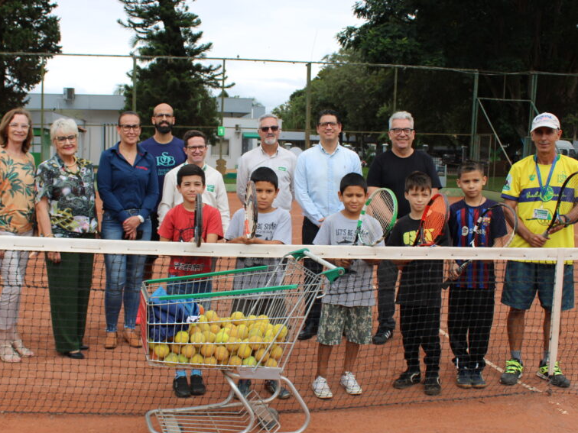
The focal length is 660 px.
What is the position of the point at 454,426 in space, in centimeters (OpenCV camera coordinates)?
(104, 133, 419)

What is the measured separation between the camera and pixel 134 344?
17.7ft

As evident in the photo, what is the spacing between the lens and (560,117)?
97.2 feet

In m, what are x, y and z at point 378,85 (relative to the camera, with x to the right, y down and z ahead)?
(3.93, -5.74, 29.40)

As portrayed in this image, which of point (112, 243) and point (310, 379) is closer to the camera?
point (112, 243)

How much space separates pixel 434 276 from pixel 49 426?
2.78 metres

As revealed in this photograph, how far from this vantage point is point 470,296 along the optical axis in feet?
16.0

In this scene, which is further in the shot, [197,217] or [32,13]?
[32,13]

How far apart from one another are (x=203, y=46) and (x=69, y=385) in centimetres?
2917

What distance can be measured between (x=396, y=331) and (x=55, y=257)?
3.12 m

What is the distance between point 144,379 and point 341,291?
1.62 meters

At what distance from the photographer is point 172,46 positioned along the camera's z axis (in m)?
31.3

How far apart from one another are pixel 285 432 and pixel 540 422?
5.63 feet

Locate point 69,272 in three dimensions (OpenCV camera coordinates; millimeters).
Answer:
(-1708, 435, 5078)

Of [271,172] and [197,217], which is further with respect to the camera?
[271,172]

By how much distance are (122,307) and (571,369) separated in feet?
13.2

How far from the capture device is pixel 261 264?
4720 mm

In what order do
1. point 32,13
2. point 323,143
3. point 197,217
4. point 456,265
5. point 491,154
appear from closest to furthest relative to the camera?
point 197,217, point 456,265, point 323,143, point 491,154, point 32,13

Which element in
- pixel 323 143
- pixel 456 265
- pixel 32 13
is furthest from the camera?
pixel 32 13

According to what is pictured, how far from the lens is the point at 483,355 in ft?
16.3

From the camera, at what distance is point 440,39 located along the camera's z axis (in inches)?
1003

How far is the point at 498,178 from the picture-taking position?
25256 millimetres

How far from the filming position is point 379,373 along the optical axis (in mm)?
5135
